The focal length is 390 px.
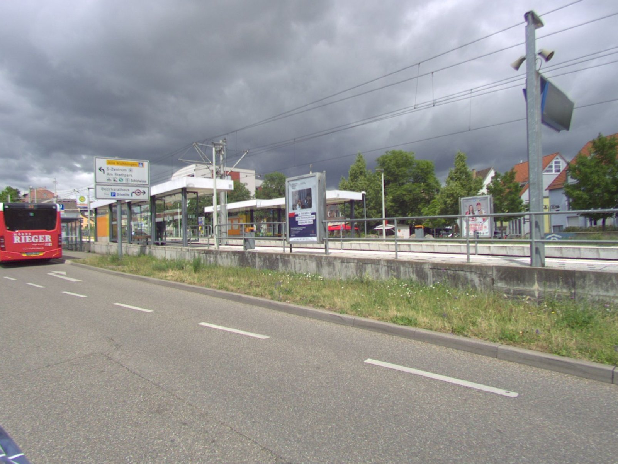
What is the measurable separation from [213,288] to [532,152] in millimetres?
7407

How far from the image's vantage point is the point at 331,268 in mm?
9776

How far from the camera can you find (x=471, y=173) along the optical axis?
2756 cm

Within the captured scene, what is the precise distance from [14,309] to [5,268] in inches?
586

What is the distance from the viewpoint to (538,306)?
19.5ft

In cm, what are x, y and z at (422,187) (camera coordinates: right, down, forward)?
(1651, -626, 5699)

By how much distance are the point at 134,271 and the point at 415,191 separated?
170ft

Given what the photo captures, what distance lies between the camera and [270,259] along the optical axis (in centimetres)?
1159

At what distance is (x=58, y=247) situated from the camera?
737 inches

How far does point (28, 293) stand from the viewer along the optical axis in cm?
1067

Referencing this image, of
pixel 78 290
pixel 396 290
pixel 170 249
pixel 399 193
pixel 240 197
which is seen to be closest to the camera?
pixel 396 290

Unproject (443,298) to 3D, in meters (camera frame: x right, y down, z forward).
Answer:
(2.36, 1.14, 6.89)

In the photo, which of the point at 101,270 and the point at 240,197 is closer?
the point at 101,270

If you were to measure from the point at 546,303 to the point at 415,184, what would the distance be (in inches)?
2203

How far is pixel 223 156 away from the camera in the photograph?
24.4 meters

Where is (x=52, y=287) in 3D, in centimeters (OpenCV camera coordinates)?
(-809, 169, 1178)

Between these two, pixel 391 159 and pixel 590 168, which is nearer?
pixel 590 168

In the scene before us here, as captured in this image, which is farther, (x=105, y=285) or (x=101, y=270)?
(x=101, y=270)

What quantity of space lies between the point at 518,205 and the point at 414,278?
3935 cm

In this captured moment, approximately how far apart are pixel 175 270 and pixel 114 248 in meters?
12.0

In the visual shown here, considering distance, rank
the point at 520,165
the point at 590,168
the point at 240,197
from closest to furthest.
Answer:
the point at 590,168 < the point at 240,197 < the point at 520,165

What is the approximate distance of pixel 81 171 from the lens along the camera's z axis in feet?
55.7

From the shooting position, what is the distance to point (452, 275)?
7.50m
